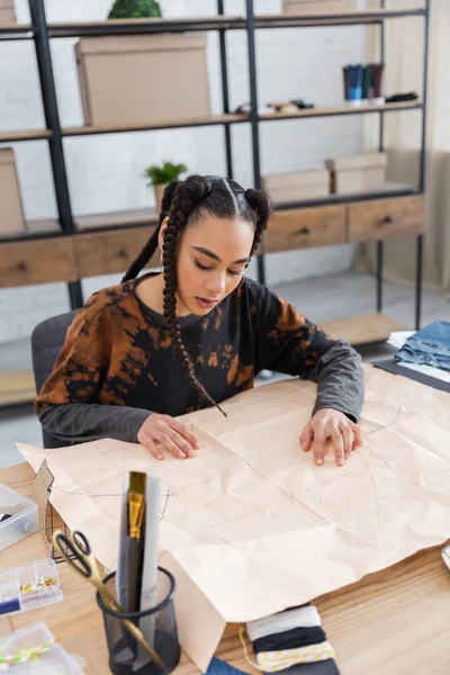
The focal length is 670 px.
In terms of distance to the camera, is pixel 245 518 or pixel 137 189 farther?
pixel 137 189

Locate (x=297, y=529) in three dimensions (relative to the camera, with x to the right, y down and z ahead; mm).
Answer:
(85, 224, 782)

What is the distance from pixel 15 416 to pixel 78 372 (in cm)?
175

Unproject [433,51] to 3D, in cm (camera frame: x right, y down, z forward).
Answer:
(120, -164, 385)

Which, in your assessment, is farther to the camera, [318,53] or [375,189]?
[318,53]

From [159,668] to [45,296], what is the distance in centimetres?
340

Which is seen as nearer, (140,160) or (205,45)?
(205,45)

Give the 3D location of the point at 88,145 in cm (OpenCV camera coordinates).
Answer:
(-77, -108, 376)

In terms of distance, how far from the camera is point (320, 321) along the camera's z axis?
3789mm

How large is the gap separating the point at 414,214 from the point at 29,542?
8.79 feet

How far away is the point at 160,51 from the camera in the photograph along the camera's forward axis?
8.43ft

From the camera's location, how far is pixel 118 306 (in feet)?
4.01

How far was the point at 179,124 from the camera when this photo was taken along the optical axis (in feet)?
8.74

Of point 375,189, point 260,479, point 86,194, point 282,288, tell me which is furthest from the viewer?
point 282,288

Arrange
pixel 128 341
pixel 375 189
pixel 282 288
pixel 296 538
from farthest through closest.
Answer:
pixel 282 288 → pixel 375 189 → pixel 128 341 → pixel 296 538

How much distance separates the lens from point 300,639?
646 mm

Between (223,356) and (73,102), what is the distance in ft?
9.17

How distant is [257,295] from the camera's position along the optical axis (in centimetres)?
137

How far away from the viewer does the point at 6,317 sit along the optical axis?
3750 millimetres

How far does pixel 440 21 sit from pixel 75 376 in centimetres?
350

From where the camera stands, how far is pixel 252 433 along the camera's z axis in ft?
3.43

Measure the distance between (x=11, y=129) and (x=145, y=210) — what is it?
1.13 meters

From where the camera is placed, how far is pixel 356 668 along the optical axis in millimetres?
613
